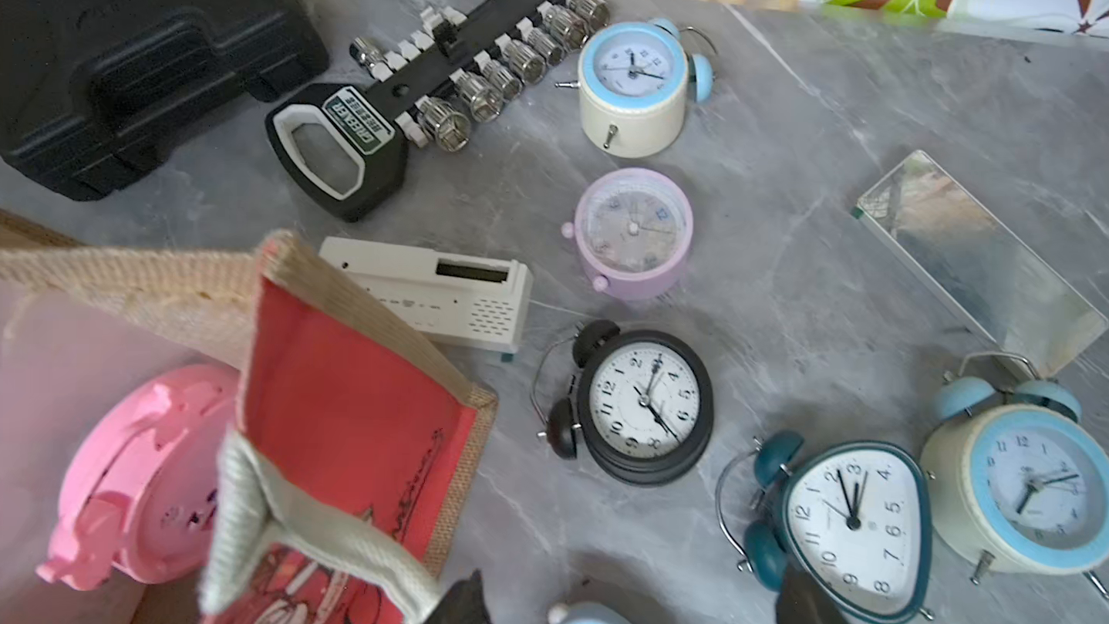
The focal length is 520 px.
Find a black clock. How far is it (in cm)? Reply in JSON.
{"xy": [638, 404], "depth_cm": 31.8}
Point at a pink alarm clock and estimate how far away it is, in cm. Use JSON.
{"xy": [139, 491], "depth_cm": 24.0}
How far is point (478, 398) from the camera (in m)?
0.352
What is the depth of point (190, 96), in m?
0.407
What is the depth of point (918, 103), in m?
0.427
